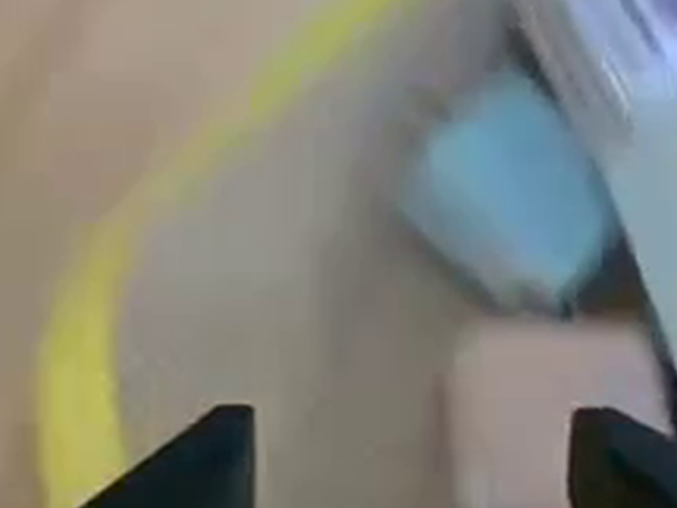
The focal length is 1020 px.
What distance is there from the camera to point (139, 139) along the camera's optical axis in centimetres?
25.5

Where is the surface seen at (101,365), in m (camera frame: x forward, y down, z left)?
(0.220, 0.024, 0.051)

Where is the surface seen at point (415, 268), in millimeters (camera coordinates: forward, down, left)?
(244, 4, -18)

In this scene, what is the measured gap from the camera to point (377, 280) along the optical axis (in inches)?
9.48

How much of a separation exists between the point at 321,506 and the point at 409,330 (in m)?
0.047

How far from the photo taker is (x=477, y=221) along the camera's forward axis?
0.247 metres

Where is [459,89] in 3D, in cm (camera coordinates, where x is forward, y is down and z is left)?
(27.8, -4.4, -3.3)

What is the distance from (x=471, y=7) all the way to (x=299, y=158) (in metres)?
0.077

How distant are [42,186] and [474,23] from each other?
0.130 meters

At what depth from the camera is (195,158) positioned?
25.4cm

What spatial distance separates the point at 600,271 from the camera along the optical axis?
0.234 meters

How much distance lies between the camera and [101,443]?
211mm

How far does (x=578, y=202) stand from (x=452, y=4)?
0.082 m

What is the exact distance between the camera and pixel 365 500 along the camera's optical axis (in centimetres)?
21.1

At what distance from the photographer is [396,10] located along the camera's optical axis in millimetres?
291

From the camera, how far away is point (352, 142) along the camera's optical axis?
26.3 centimetres

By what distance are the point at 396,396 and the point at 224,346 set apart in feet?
0.131
